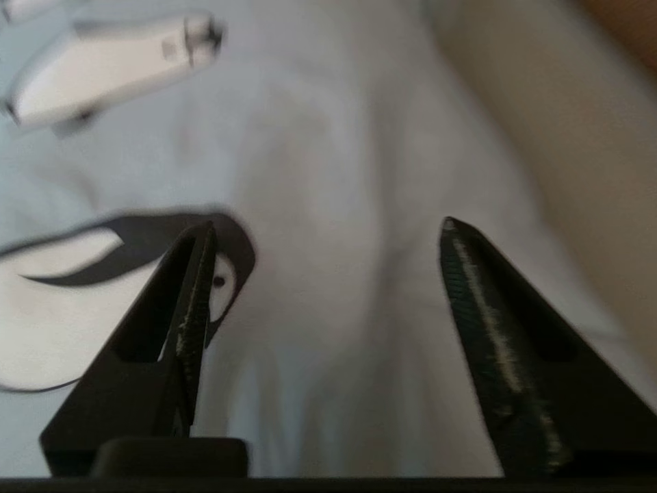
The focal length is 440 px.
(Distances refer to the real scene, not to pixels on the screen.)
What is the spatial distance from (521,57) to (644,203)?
0.138m

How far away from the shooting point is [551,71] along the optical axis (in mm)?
315

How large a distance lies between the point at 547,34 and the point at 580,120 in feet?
0.263

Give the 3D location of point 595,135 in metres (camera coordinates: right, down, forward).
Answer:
(0.166, -0.070, 0.286)

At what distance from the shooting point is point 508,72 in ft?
1.078

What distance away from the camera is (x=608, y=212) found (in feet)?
0.869

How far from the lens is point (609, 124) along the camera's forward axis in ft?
0.937

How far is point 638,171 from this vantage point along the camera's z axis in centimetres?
26.9

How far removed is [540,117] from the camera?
0.305m

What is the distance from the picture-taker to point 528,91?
316 mm

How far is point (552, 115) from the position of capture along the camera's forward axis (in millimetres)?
302

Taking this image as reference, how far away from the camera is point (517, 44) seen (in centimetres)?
33.6

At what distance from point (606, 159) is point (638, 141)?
0.021 m

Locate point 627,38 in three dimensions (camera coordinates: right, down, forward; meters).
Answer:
(0.194, -0.136, 0.298)

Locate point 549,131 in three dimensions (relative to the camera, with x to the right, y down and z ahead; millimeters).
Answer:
(145, -76, 299)
